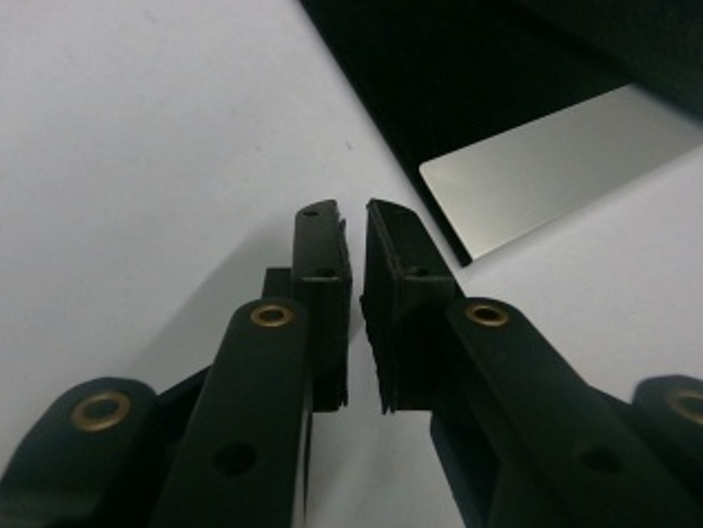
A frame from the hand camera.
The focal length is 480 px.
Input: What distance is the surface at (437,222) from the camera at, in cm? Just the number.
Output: 13.1
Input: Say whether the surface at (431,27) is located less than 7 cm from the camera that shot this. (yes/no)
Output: No
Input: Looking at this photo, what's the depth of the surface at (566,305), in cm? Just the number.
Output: 13.3
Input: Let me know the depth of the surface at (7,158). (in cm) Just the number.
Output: 10.0
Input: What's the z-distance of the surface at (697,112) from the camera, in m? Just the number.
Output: 0.183
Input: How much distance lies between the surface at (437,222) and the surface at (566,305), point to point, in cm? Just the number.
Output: 4.1
